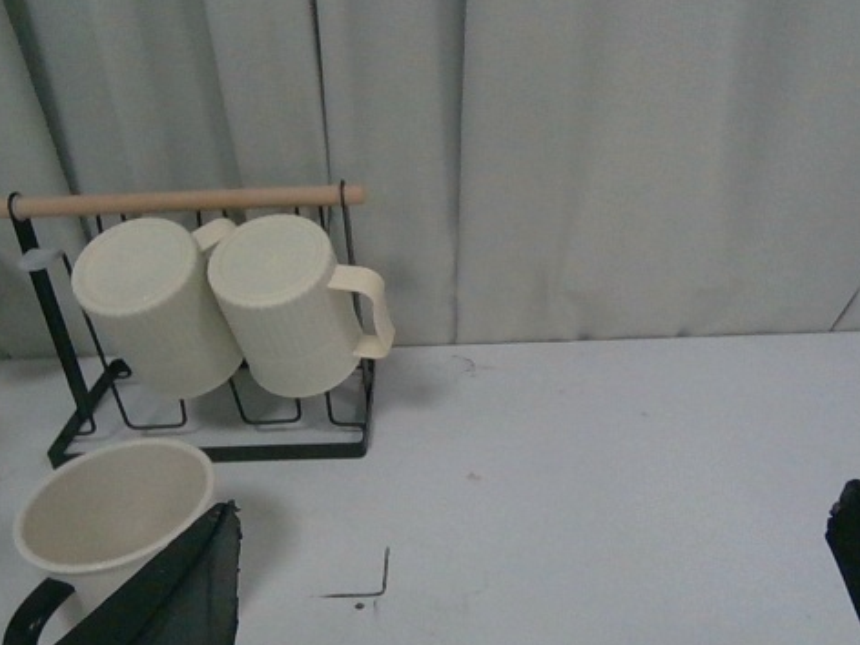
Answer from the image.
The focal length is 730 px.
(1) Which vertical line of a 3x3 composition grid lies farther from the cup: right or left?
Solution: Right.
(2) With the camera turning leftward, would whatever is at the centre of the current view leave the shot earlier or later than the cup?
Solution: Earlier.
